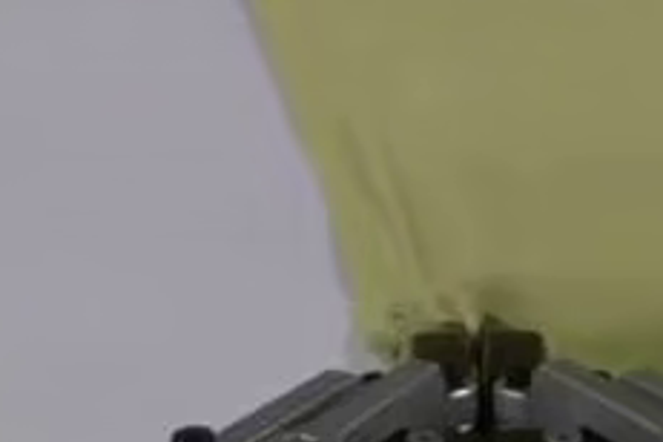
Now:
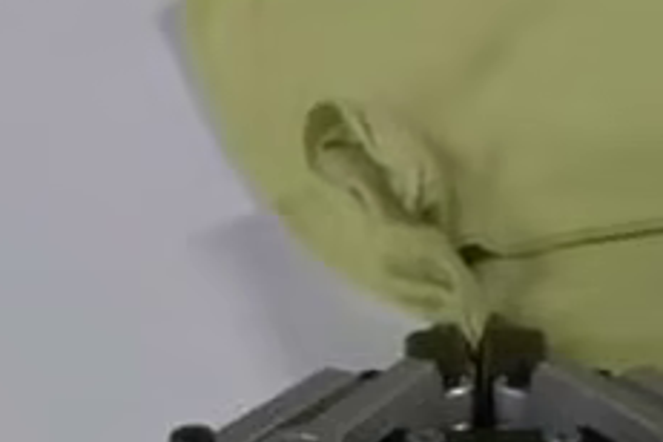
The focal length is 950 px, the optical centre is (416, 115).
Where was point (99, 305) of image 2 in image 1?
[172, 228]
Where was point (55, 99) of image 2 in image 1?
[131, 94]
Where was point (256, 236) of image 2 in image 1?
[280, 185]
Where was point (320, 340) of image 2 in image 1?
[323, 248]
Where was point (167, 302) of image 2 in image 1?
[219, 226]
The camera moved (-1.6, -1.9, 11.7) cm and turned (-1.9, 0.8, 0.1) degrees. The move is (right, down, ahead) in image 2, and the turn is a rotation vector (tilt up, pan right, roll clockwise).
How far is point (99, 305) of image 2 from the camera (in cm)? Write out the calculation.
In image 1: (172, 228)
Lens distortion: small
Corrected for the turn = (172, 228) rotated by (1.9, -0.8, -0.1) degrees = (159, 197)
Shift in y = 197 - 305 = -108 px
Pixels from centre = 197 - 115 = 82 px
Depth = (focal length × move down - pixels from centre × move ahead) / shift = (950 × (-1.9) - 82 × 11.7) / (-108) = (-1805 - 959.4) / (-108) = -2764.4 / (-108) = 25.6 cm
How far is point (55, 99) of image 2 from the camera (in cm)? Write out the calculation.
In image 1: (131, 94)
Lens distortion: small
Corrected for the turn = (131, 94) rotated by (1.9, -0.8, -0.1) degrees = (116, 63)
Shift in x = 116 - 55 = 61 px
Pixels from centre = 116 - 416 = -300 px
Depth = (focal length × move right - pixels from centre × move ahead) / shift = (950 × (-1.6) - (-300) × 11.7) / 61 = (-1520 - (-3510)) / 61 = 1990 / 61 = 32.6 cm
